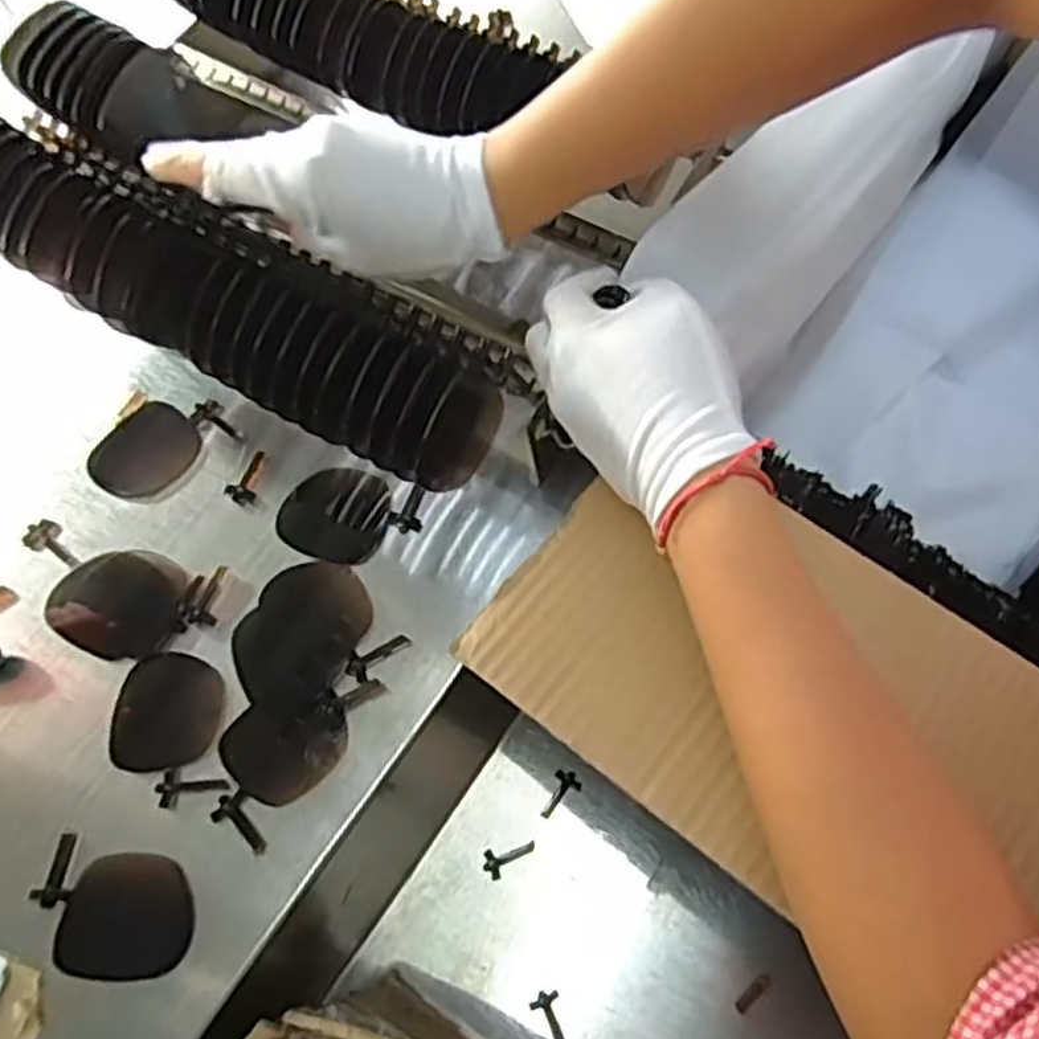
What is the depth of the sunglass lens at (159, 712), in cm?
39.6
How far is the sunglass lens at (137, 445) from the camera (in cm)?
45.4
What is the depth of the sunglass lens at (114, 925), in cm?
36.4
